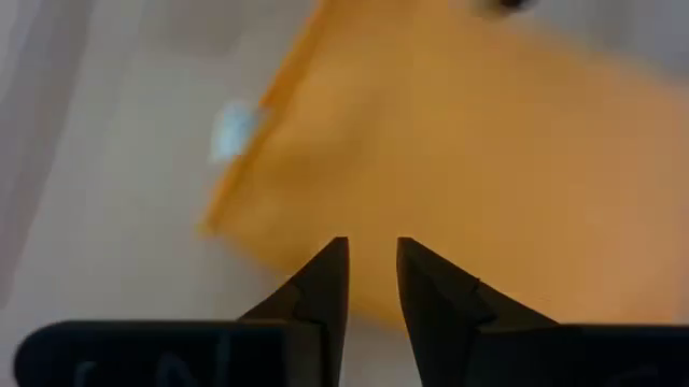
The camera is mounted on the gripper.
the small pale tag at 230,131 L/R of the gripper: left
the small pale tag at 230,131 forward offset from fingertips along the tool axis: 5 centimeters
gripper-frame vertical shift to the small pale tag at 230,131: up 3 centimeters
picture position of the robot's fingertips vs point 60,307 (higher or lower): higher
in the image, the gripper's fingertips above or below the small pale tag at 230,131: below
